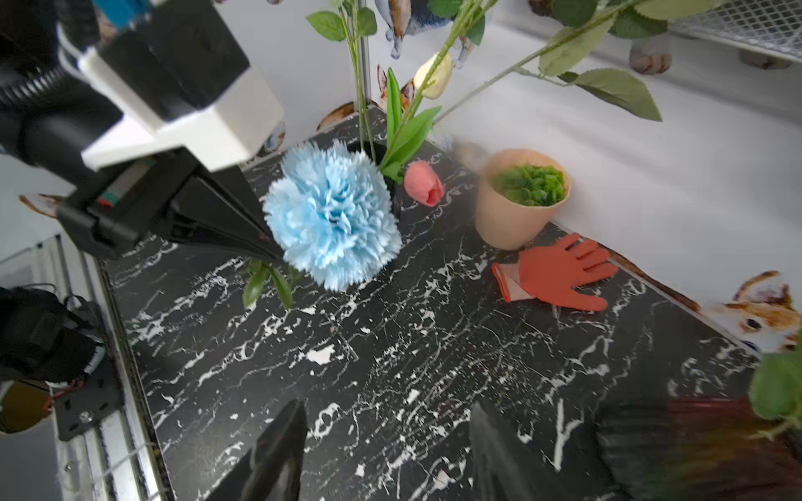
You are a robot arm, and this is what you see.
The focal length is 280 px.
How far forward until the jaws are level with the blue flower at pixel (x=331, y=217)?
Answer:
53 millimetres
How far must the end effector travel sideways and vertically to aim directly at the blue flower at pixel (x=331, y=217)?
Answer:
left 26 millimetres, up 46 millimetres
